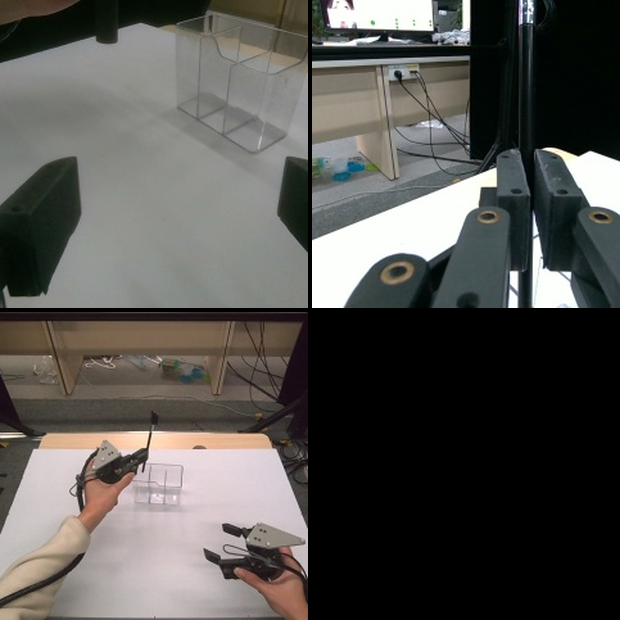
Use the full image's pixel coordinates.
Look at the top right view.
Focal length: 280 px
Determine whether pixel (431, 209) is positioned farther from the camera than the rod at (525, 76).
yes
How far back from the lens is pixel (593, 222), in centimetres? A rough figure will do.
7 cm
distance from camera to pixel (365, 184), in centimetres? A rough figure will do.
174 cm
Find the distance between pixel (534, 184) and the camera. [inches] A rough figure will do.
4 in
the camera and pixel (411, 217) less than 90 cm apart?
yes
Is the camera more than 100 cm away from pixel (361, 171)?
yes
